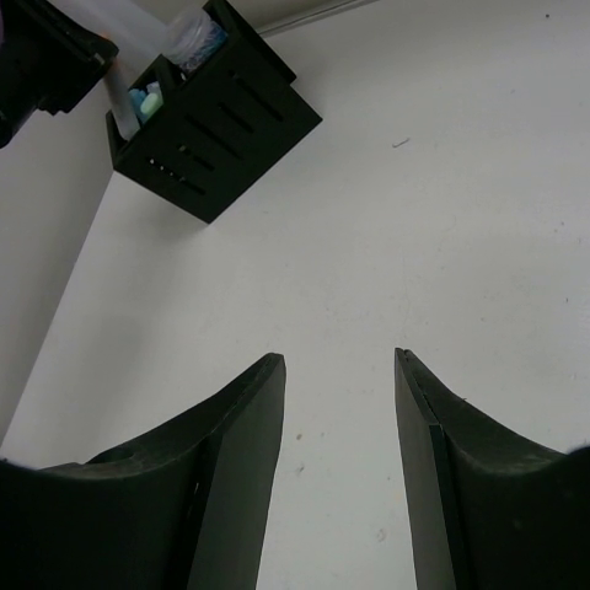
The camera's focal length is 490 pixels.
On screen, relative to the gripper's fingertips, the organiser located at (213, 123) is higher.
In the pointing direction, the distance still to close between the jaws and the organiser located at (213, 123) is 0.37 metres.
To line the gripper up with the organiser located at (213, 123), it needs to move 0.14 metres to the left.
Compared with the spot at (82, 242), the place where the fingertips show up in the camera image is lower.
